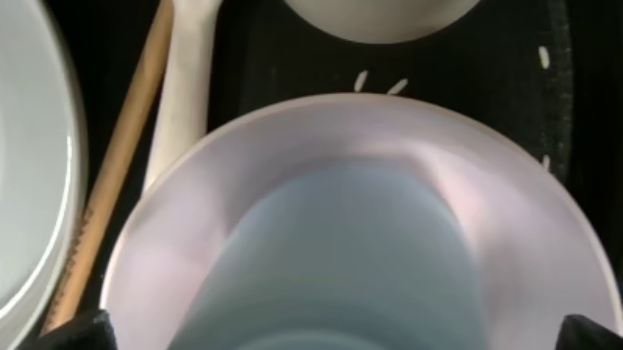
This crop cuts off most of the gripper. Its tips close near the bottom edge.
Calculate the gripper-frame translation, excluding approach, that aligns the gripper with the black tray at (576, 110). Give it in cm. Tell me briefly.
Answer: 7.2 cm right and 2.0 cm up.
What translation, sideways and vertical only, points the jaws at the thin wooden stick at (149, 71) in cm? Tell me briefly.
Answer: About 5.8 cm left and 2.9 cm up.
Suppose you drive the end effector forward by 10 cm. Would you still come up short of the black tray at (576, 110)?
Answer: no
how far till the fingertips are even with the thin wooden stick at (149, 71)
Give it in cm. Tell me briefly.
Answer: Still 8.1 cm.
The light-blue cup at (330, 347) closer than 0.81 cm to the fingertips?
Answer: no
